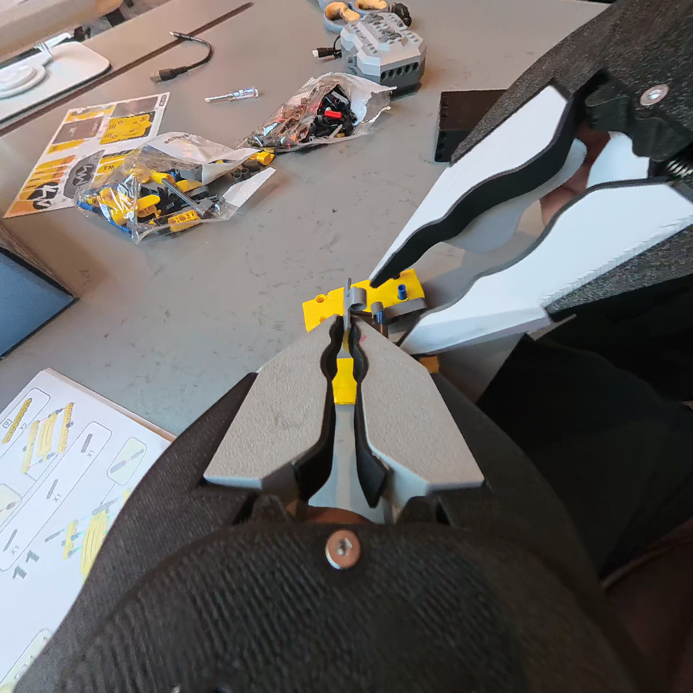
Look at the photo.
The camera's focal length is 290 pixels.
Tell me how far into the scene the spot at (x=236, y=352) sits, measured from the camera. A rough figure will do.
18cm
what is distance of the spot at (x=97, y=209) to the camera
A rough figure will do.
24cm
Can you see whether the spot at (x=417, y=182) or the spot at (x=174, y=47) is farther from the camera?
the spot at (x=174, y=47)
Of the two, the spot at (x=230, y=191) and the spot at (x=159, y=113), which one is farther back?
the spot at (x=159, y=113)
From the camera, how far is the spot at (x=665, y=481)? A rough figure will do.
21cm
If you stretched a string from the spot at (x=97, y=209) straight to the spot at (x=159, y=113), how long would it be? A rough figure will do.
18cm
